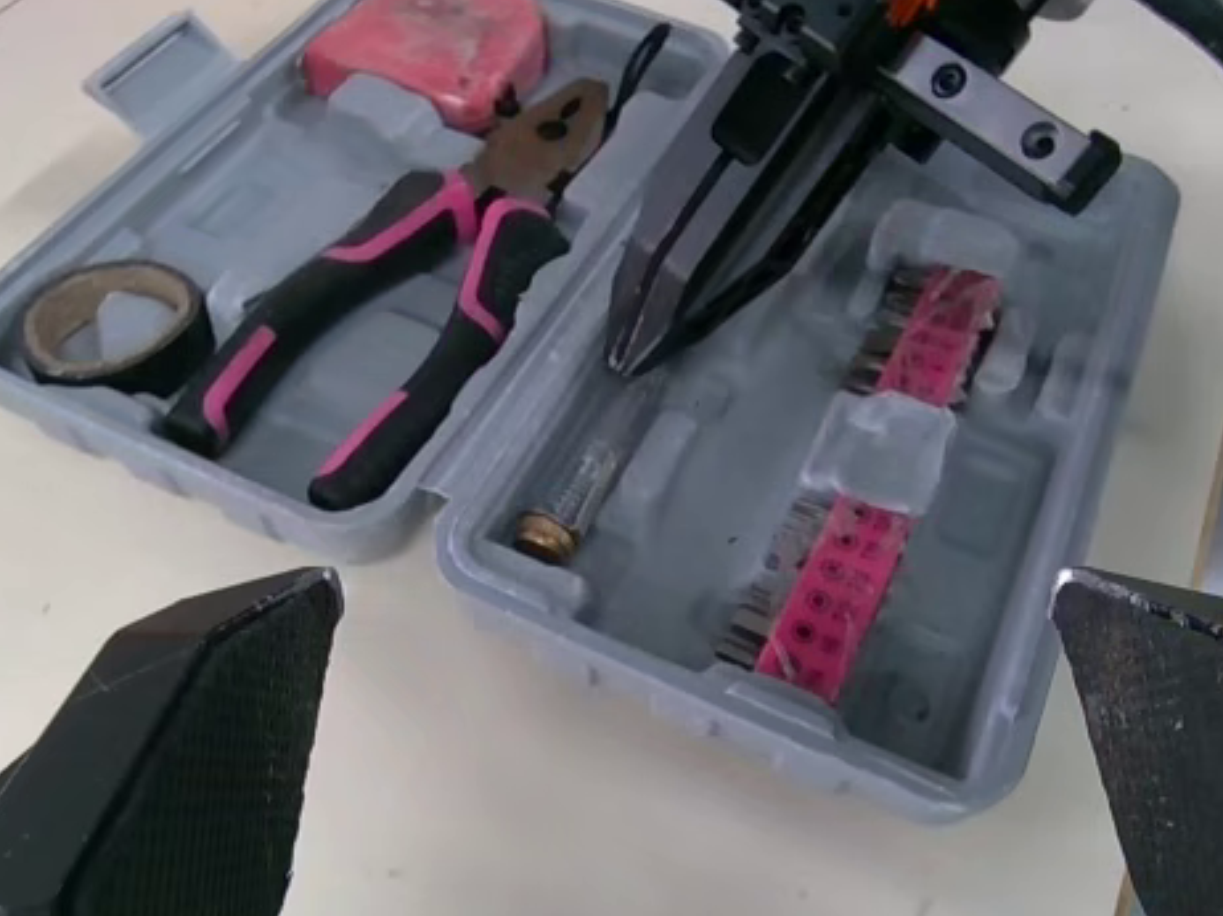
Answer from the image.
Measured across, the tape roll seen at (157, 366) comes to 4.3 cm.
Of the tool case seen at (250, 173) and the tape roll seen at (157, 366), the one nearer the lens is the tape roll.
